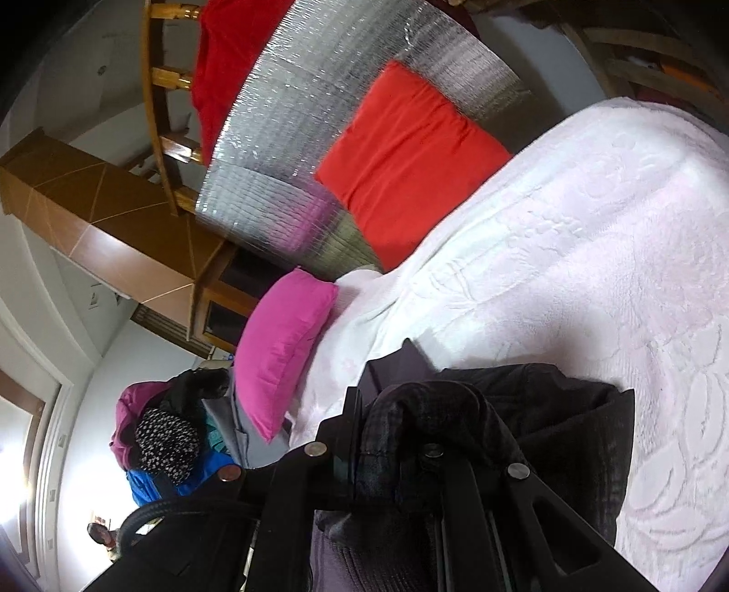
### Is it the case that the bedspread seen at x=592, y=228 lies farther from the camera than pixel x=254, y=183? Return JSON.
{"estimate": false}

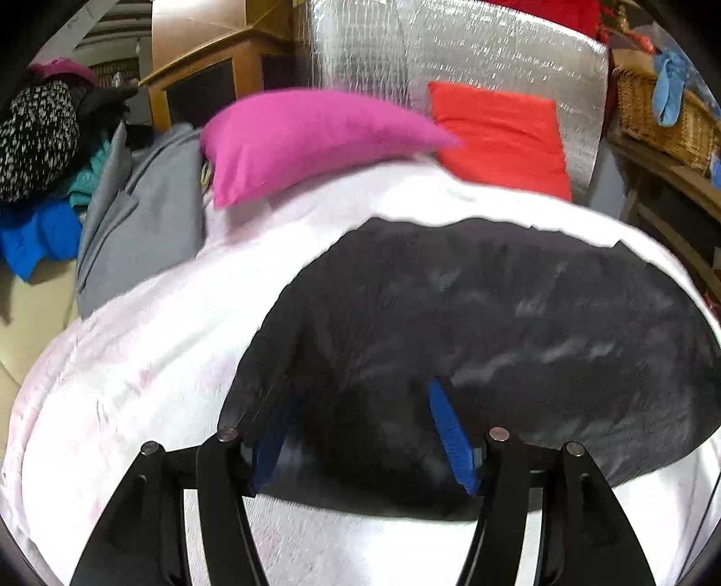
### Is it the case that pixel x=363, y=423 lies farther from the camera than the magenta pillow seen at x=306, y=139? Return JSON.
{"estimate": false}

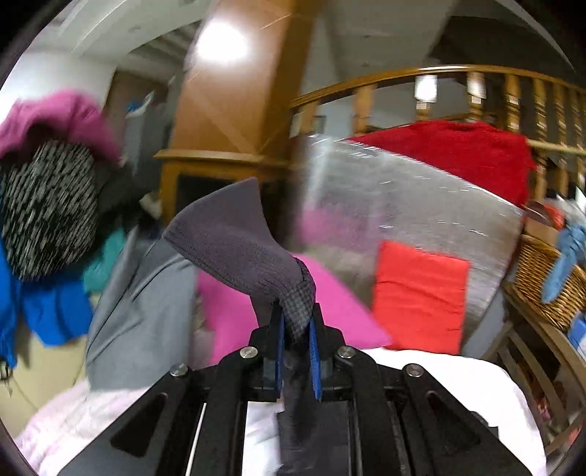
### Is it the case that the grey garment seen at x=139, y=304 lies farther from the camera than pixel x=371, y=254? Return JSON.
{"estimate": false}

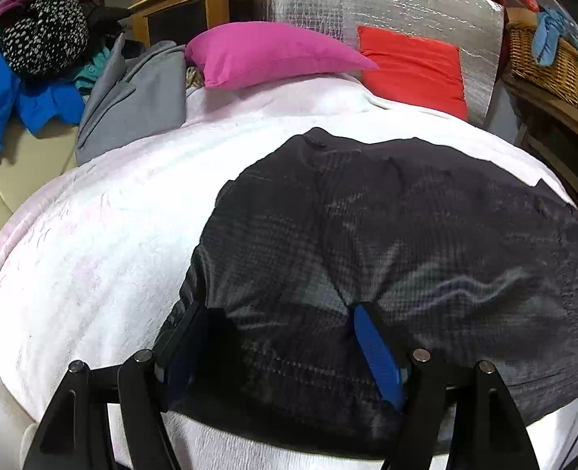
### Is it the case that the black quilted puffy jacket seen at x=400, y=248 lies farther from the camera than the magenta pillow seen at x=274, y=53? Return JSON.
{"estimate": false}

